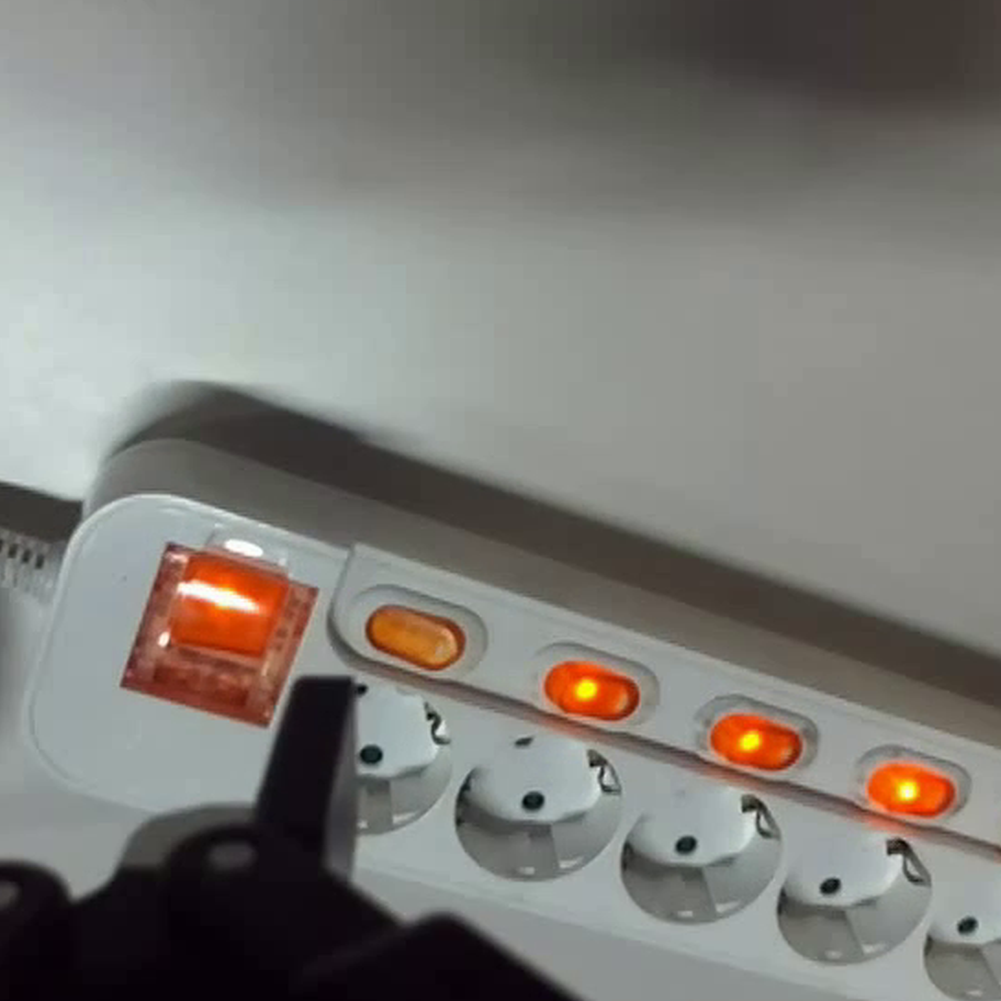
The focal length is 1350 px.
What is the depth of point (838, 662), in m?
0.33
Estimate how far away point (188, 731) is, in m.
0.29
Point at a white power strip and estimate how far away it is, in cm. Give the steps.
Location: (663, 827)
Endpoints: (592, 928), (696, 610)
Size in pixels = sqrt((696 - 592)**2 + (928 - 610)**2) = 335 px
Actual size ~ 8.1 cm
Distance = focal length * actual size / size in pixels = 1350 * 8.1 / 335 = 32.6 cm
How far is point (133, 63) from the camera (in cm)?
27.2
